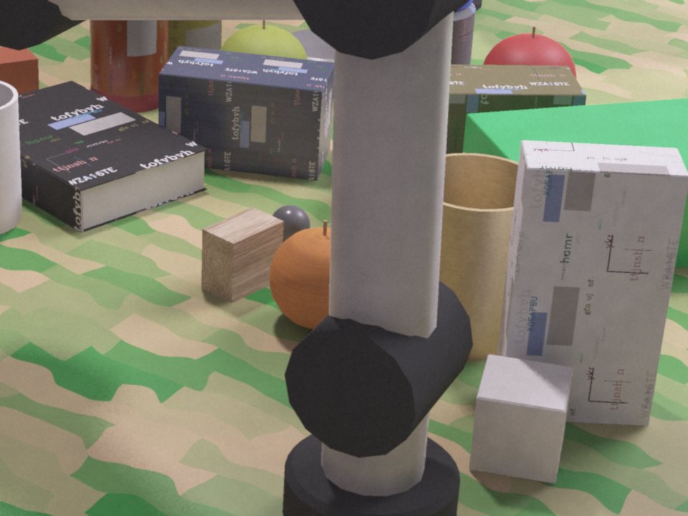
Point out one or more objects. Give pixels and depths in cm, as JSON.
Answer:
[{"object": "box", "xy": [250, 110], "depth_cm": 129.7}]

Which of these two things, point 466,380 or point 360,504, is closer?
point 360,504

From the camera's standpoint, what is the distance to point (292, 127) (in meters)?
1.299

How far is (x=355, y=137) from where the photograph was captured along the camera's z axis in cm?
80.2

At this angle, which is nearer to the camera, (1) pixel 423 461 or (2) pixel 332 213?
(2) pixel 332 213

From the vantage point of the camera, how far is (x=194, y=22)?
1454 millimetres

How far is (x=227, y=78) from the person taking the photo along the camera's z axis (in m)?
1.293

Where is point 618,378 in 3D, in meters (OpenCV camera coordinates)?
(0.166, 0.073, 1.012)

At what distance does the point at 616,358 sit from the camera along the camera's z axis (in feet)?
3.298

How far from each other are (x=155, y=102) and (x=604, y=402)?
1.835 ft

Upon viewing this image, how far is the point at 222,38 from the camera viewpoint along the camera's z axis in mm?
1587

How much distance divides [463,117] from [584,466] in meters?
0.392

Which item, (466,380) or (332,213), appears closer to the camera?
(332,213)

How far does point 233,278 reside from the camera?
1128mm

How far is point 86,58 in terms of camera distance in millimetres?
1522

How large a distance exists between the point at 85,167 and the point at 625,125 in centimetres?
40.3

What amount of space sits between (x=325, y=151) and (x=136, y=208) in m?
0.174

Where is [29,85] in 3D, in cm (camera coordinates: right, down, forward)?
(-26.7, -14.7, 142.3)
